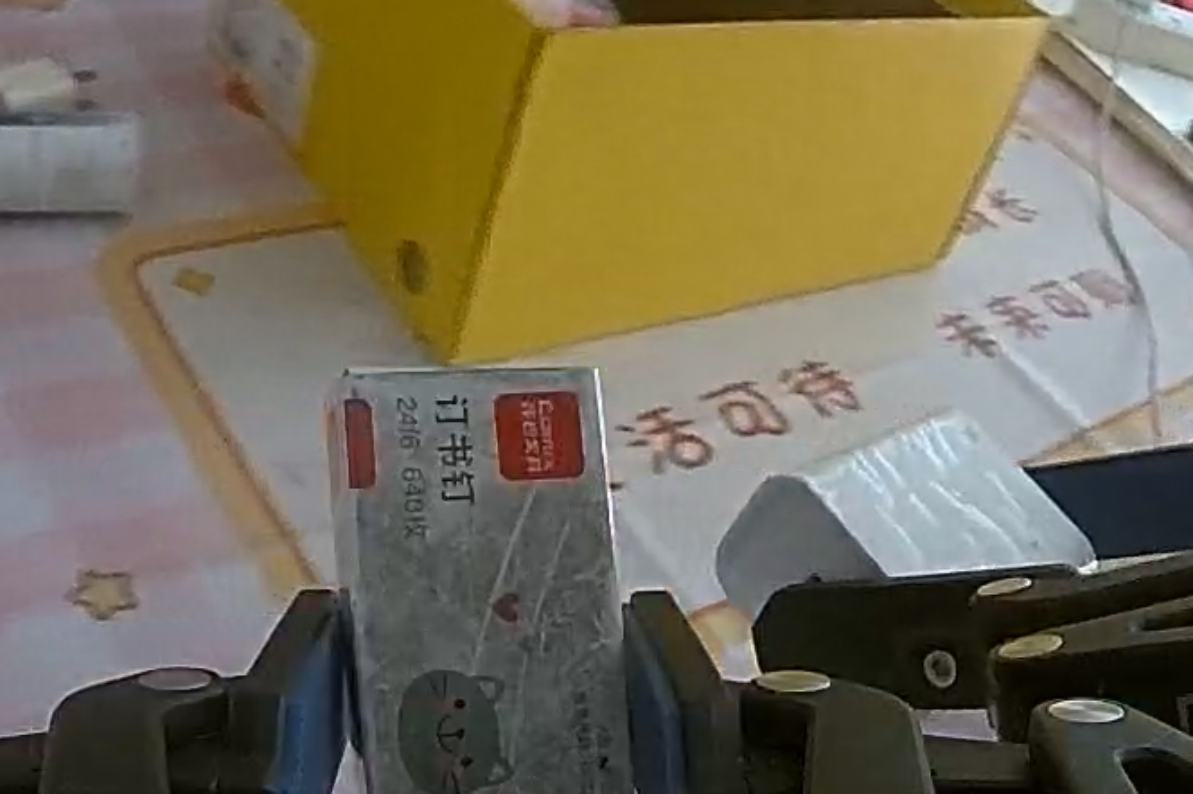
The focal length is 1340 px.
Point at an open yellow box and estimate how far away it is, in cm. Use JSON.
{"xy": [638, 85], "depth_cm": 37.2}
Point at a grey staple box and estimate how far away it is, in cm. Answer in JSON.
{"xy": [486, 606], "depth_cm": 13.5}
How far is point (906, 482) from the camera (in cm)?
19.8
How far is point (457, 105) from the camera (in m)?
0.38
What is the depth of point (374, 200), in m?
0.44
